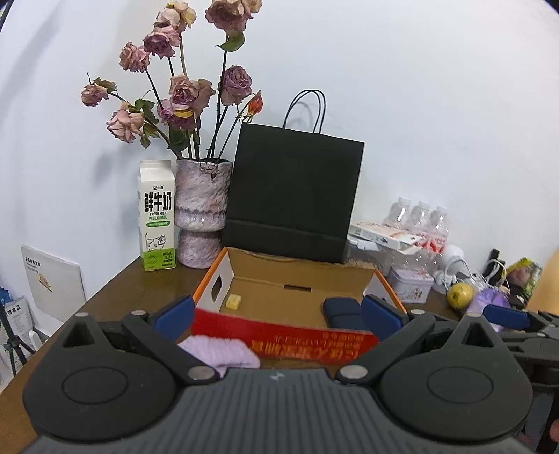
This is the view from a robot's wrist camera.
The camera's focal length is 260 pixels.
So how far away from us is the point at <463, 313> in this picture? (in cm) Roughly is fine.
50cm
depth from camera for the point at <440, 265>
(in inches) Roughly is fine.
24in
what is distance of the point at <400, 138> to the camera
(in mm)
576mm
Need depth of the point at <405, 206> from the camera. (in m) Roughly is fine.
0.59m
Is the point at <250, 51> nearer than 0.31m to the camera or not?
No
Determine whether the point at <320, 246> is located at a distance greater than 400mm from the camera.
Yes
